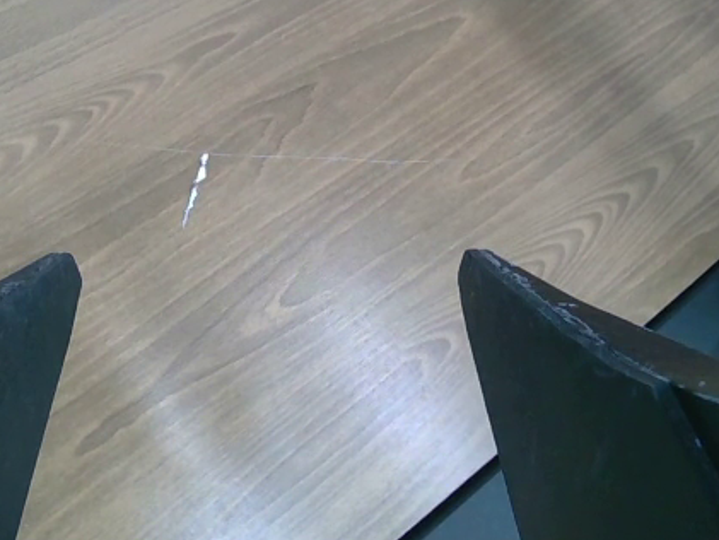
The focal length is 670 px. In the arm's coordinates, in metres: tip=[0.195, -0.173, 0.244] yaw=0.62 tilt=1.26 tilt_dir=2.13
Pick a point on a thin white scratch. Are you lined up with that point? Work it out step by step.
Thin white scratch: pixel (202, 173)
Where the gripper would land if it went straight down: (190, 373)
Offset right in the picture: about 0.002 m
Offset up in the picture: about 0.120 m
Picture right, in the arm's axes = (cos(yaw), sin(yaw)) = (cos(0.62), sin(0.62)) = (0.814, 0.581)
Picture up, in the arm's axes = (-sin(yaw), cos(yaw)) = (-0.581, 0.814)
Move = offset right * picture right + offset up * picture up = 0.002 * (0.814, 0.581) + 0.120 * (-0.581, 0.814) = (-0.068, 0.099) m
Goal = tip + move = (0.195, -0.173) + (-0.068, 0.099) = (0.127, -0.074) m
Length of the move = sqrt((-0.068)^2 + 0.099^2) = 0.120 m
Lined up (within 0.02 m)? 0.120 >= 0.02, so no
